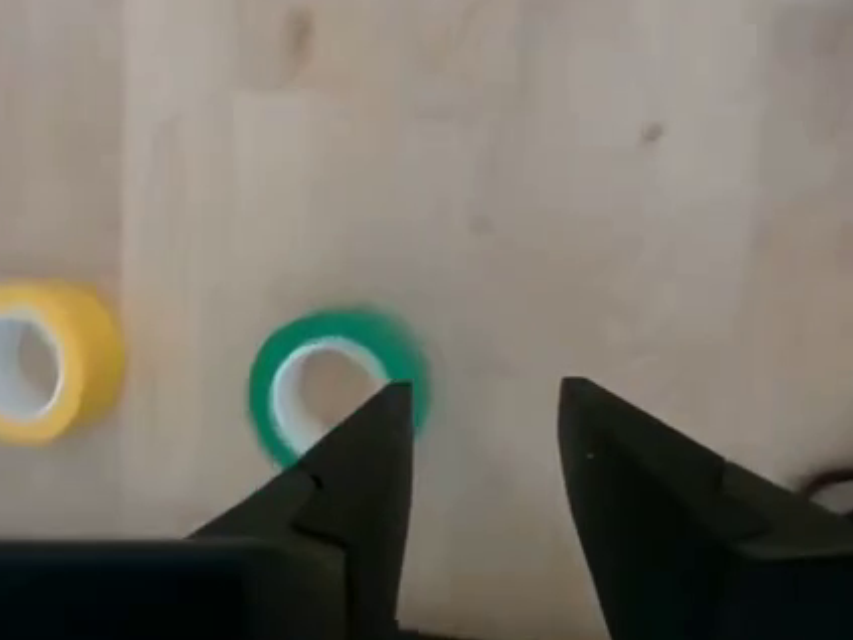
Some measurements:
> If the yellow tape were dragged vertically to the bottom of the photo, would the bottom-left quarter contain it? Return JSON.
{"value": "yes"}
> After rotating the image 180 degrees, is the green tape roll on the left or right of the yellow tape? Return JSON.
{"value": "left"}
